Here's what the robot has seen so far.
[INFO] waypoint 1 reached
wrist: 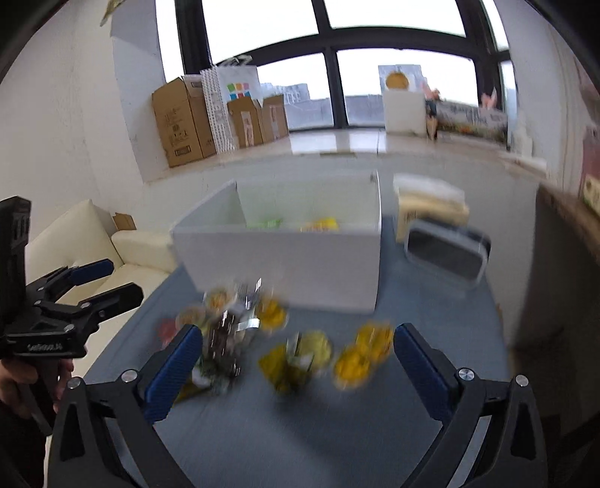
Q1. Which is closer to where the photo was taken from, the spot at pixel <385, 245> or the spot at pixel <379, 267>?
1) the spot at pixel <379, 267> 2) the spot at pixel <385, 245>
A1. 1

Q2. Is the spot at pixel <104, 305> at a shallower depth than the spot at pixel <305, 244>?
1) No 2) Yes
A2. 2

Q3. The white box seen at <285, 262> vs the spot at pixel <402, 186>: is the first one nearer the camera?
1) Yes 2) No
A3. 1

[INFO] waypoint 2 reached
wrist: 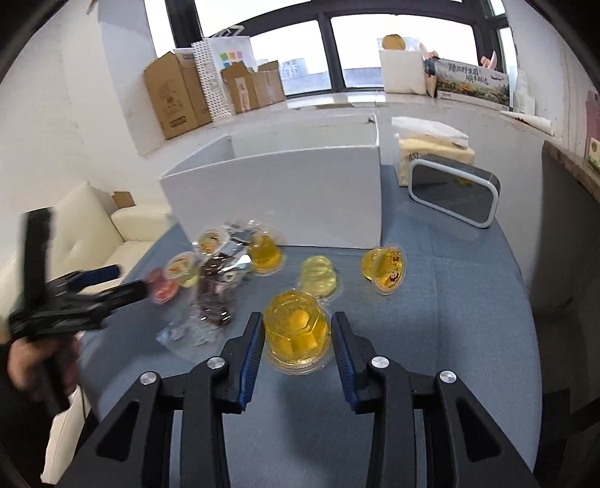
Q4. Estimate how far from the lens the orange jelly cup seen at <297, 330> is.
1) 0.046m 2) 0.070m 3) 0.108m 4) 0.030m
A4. 3

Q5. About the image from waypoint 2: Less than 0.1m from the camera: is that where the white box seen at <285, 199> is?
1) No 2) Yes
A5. 1

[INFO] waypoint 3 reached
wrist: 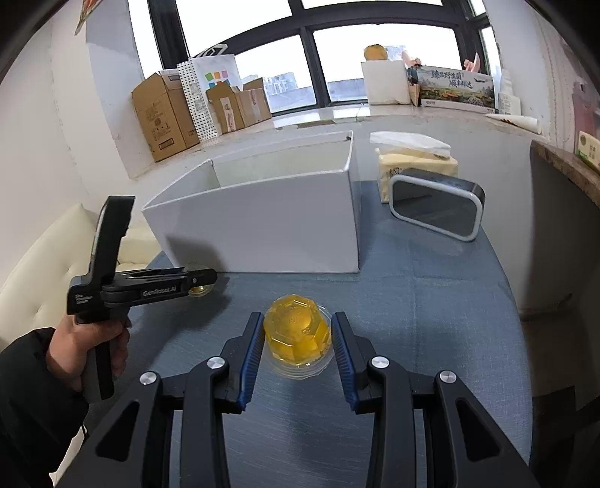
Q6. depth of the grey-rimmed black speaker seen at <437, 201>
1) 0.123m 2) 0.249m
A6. 2

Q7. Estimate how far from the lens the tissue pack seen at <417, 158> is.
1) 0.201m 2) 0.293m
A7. 2

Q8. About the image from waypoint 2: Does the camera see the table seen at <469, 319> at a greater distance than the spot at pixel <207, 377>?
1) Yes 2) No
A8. 1

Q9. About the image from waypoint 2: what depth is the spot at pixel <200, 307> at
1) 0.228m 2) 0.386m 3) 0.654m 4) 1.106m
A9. 1

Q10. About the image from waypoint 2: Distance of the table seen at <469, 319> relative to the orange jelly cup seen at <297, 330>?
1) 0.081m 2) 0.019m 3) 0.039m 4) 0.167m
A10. 4

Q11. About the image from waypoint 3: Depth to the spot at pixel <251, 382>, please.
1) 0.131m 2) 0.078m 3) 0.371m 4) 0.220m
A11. 2

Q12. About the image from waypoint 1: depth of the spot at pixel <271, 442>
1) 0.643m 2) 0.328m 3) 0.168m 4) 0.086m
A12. 3

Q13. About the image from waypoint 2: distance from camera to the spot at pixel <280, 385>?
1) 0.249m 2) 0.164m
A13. 2

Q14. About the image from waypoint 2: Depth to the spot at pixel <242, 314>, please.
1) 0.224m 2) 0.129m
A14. 1

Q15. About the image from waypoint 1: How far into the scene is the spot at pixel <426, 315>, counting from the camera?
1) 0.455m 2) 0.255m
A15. 2

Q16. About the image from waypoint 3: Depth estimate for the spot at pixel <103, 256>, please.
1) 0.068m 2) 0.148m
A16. 2

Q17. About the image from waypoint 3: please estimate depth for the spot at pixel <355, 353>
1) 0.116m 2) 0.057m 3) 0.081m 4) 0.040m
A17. 3

